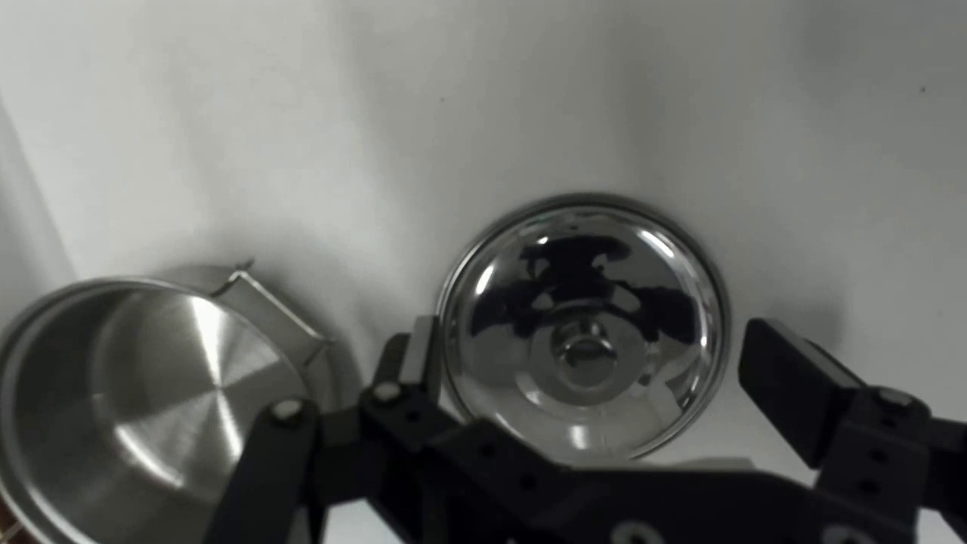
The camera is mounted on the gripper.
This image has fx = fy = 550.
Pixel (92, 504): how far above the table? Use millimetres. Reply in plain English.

It's 27 mm up.

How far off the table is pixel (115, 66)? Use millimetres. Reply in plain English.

It's 0 mm up.

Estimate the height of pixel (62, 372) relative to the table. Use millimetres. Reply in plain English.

Its height is 22 mm.

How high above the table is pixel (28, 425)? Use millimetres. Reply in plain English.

Its height is 30 mm.

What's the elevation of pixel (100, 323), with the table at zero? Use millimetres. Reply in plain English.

It's 16 mm up.

